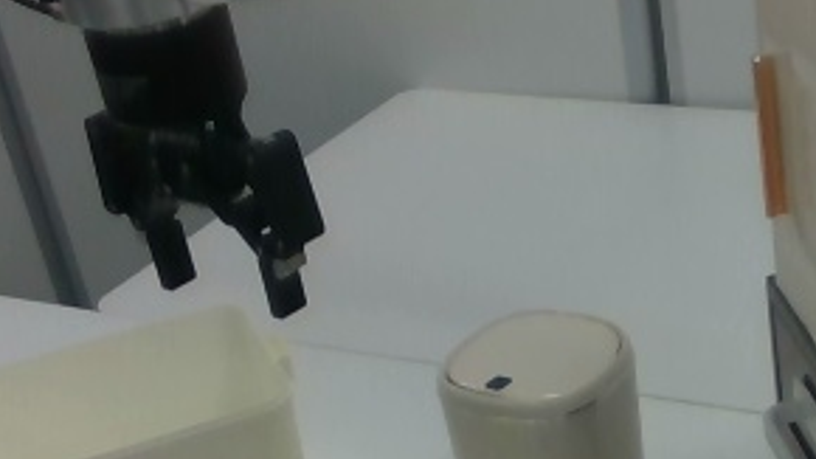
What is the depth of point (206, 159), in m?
0.903
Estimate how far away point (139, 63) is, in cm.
86.1
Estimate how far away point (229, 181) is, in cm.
90.7
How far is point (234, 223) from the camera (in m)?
0.910
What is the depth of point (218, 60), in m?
0.879
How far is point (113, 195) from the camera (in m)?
0.970
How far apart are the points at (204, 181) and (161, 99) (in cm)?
5.0
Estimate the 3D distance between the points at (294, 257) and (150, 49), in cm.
13.2
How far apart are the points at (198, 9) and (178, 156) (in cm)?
8.4
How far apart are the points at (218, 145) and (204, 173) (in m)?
0.020
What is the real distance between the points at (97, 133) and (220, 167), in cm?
9.6
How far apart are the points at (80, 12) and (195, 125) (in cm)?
7.9
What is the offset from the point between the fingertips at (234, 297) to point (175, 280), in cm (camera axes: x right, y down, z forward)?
-3.8, -1.2, 1.9
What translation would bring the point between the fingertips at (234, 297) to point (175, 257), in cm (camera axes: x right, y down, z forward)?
-3.7, -2.4, 1.5
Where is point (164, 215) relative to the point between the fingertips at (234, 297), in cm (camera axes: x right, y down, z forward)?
-4.1, -4.7, 0.4
